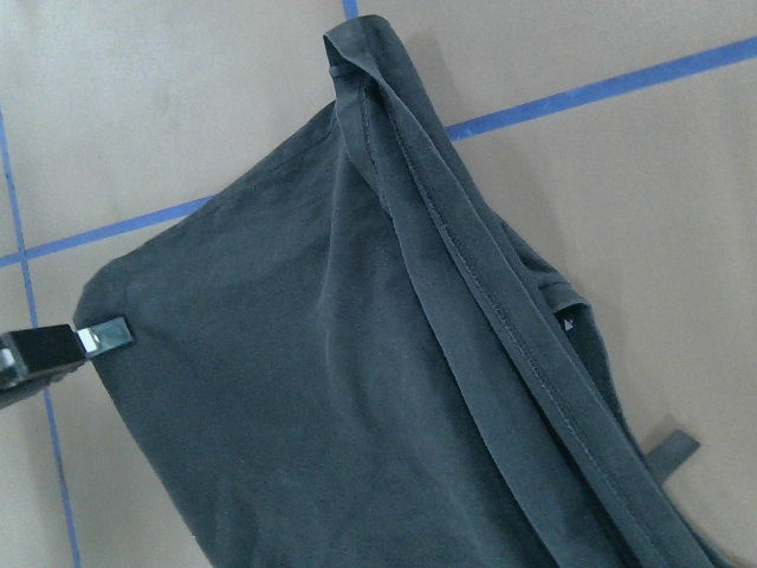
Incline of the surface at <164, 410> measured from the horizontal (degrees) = 4
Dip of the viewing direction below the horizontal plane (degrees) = 64
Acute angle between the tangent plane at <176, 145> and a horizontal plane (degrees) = 0
